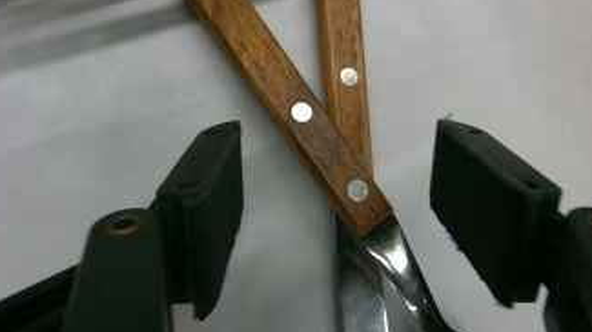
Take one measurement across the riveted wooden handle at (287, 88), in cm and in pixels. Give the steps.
Real span: about 1.3 cm
Edges: (266, 105), (301, 79)
Span in pixels = sqrt((301 - 266)^2 + (105 - 79)^2) = 44 px
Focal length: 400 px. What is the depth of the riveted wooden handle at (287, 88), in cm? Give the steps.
Depth = focal length * real span / span in pixels = 400 * 1.3 / 44 = 11.8 cm
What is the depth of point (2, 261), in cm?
10.1
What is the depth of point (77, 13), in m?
0.121
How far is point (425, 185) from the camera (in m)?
0.137
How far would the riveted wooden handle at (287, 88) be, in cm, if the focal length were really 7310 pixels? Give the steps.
Depth = focal length * real span / span in pixels = 7310 * 1.3 / 44 = 216.0 cm
